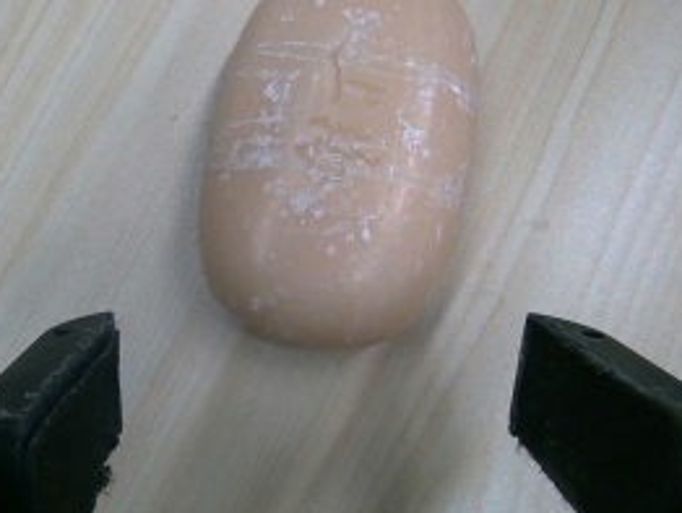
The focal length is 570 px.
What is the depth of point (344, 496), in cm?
13.3
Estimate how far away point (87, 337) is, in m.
0.08
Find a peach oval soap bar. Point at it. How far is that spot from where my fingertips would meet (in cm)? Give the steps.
Where the fingertips would meet: at (316, 350), depth ≈ 11.4 cm
Peach oval soap bar: at (342, 131), depth ≈ 11.7 cm
Forward = object depth - fingertip depth = 11.7 - 11.4 = 0.3 cm
Right of the fingertips ≈ 0.6 cm
Down from the fingertips ≈ -4.5 cm
Distance = √(forward² + right² + down²) = √(0.3² + 0.6² + (-4.5)²) = 4.5 cm
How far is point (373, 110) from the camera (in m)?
0.12
